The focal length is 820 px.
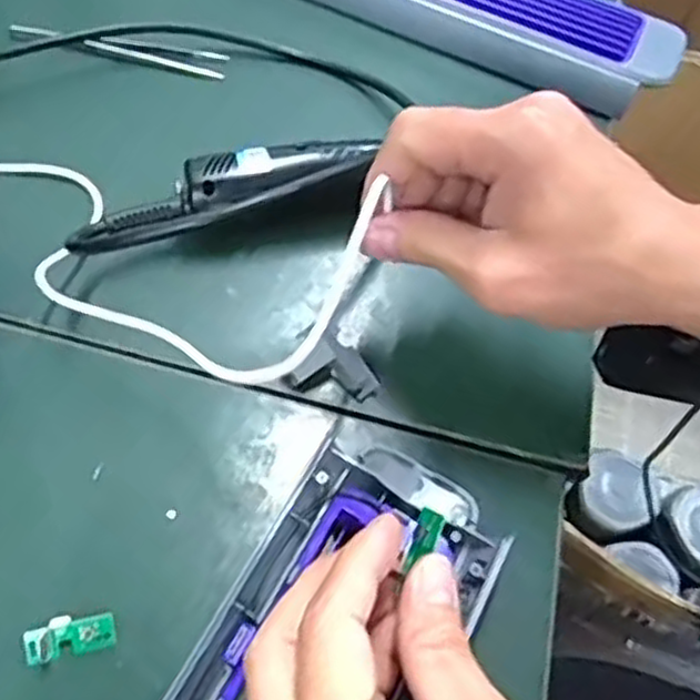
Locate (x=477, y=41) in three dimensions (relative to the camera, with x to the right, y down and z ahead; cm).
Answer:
(7.8, -19.1, 49.0)

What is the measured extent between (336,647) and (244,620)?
0.269 ft

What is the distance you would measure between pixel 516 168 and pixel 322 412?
15.3 cm

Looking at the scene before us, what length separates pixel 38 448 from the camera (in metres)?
0.36

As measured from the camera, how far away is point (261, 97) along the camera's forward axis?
0.47 metres

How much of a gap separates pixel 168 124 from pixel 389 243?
0.20m

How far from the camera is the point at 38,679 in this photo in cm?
32.2

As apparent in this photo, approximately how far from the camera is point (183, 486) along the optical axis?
14.20 inches

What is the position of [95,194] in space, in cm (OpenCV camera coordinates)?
(-13.6, -8.3, 42.5)

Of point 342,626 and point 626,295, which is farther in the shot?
point 626,295

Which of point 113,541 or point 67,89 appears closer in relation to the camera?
point 113,541

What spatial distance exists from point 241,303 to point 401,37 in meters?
0.21

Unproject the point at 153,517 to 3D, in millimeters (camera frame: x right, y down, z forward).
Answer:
(-84, 70, 353)

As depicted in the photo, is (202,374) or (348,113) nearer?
(202,374)

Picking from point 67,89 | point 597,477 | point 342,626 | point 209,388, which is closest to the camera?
point 342,626

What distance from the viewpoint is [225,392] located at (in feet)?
1.26

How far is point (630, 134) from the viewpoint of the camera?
909 millimetres

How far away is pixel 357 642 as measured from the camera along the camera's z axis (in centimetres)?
25.0

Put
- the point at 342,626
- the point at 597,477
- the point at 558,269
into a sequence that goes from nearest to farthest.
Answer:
the point at 342,626
the point at 558,269
the point at 597,477

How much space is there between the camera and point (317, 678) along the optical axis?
24.2cm

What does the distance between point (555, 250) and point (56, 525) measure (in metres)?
0.23

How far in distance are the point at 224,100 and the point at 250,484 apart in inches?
9.06

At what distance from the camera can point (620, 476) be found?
811mm
